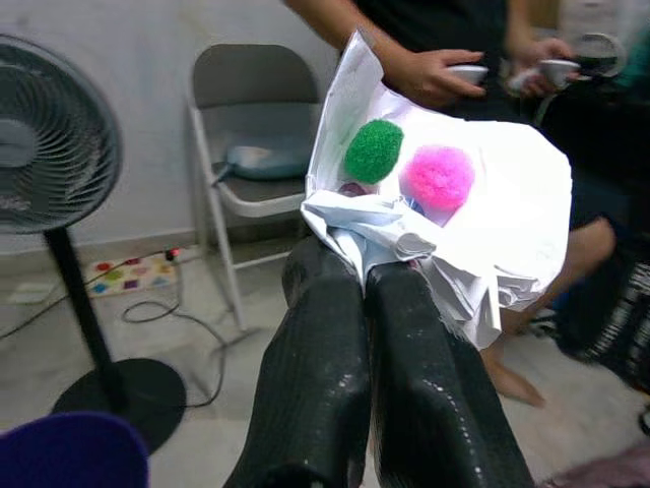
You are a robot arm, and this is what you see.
> Where along the depth axis is point (47, 208), counting from the camera? [cm] No need to be exact. Leave out the unit.
61
> Estimate the true distance between point (506, 190) and point (493, 309). [cm] No need to be exact. Leave out the unit.
4
> how far the pink pompom @ (439, 177) from the green pompom @ (373, 151)
[cm] No need to be exact. Leave out the unit.
2
> Is the pink pompom @ (439, 177) out past 7 centimetres from the camera?
Yep.
> Tell me whether point (336, 306) is closer to the camera than the green pompom @ (373, 151).
Yep.
